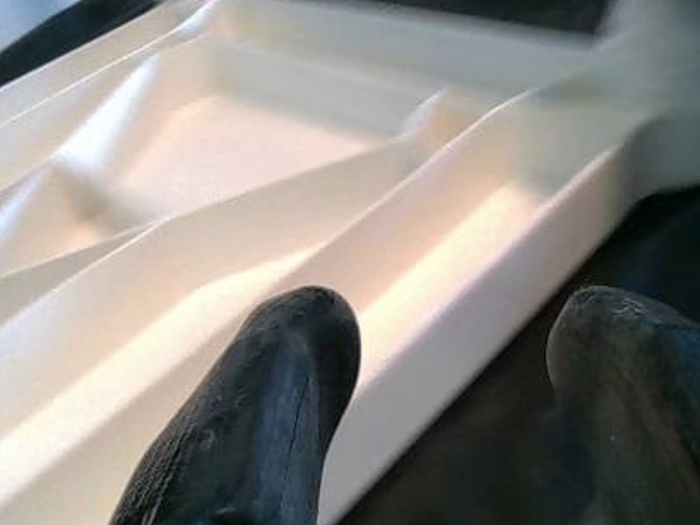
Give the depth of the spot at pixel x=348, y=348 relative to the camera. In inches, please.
3.8 inches
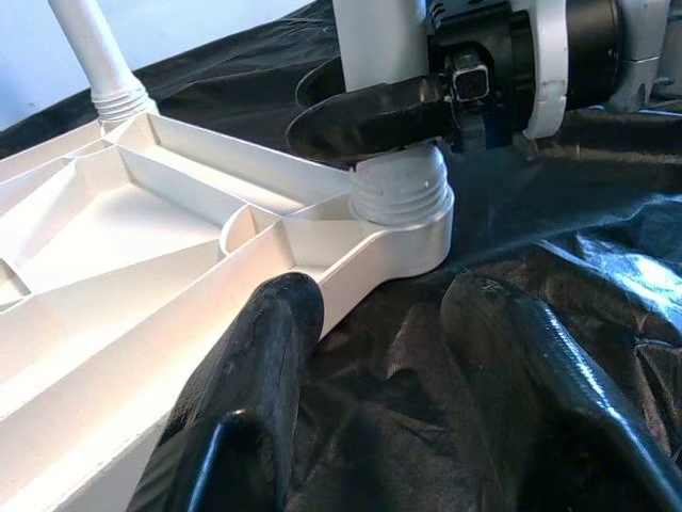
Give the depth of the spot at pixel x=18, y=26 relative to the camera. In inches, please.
20.2 inches
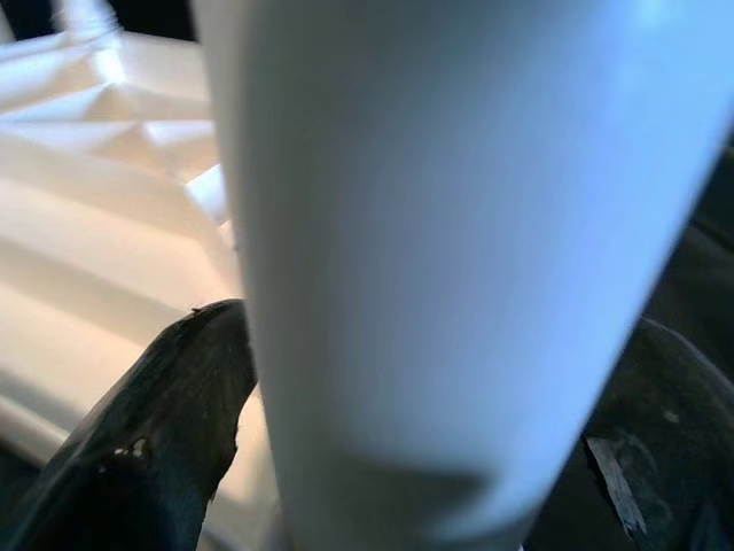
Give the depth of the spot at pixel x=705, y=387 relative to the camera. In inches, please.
2.4 inches
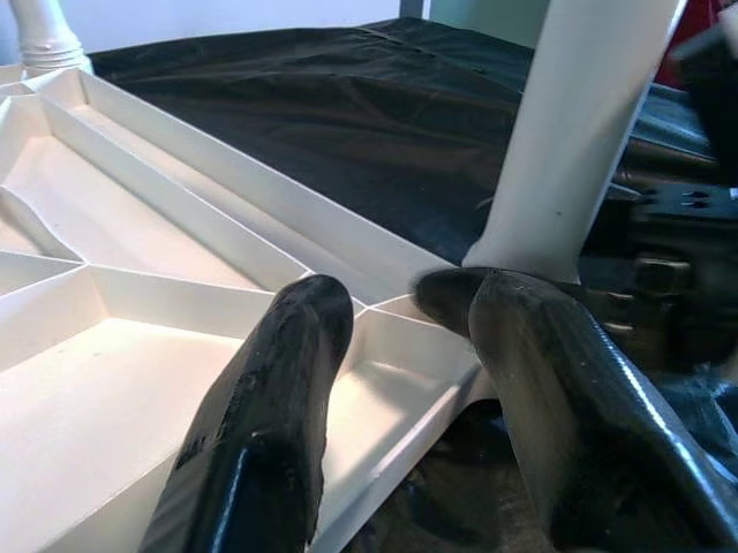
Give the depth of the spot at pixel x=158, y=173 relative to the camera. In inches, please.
9.8 inches
